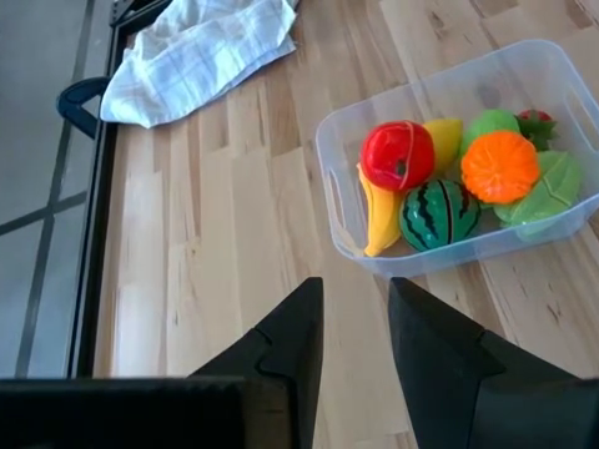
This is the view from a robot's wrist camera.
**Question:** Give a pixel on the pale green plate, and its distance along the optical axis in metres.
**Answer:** I can't see the pale green plate here.

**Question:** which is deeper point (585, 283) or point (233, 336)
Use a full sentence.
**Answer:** Of point (585, 283) and point (233, 336), the more remote from the camera is point (233, 336).

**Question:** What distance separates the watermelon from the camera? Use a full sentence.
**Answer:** The range from the camera to the watermelon is 0.300 m.

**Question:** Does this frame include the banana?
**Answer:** yes

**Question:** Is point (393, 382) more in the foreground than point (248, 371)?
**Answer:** no

